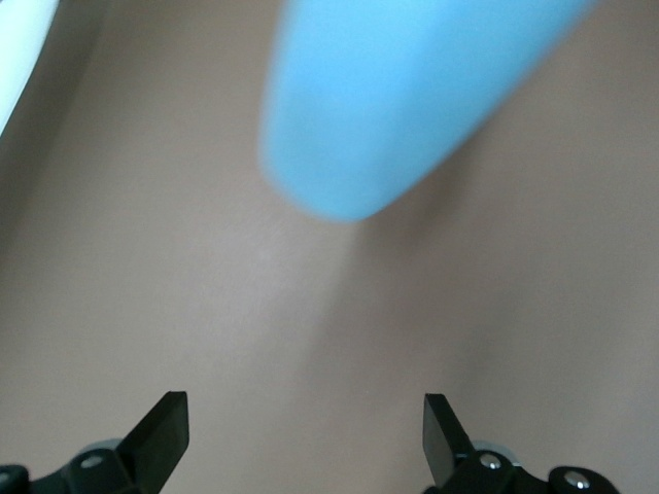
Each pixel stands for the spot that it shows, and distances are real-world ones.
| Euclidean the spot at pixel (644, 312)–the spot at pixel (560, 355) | 0.100 m |
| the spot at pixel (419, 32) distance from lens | 0.145 m |
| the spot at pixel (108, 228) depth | 0.408 m |
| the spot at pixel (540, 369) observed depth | 0.420 m |
